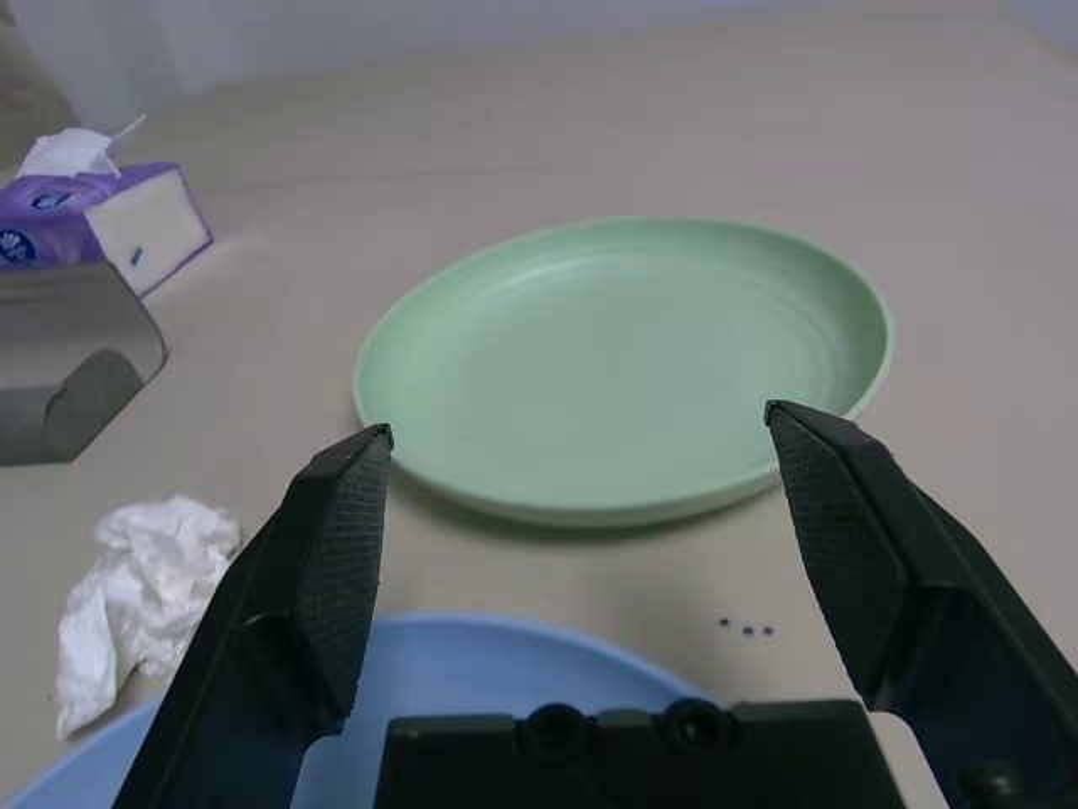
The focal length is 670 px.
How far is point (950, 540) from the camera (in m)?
0.079
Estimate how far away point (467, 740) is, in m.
0.061
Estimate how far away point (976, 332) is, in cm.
25.8
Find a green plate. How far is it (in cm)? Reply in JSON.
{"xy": [630, 361], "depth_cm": 26.6}
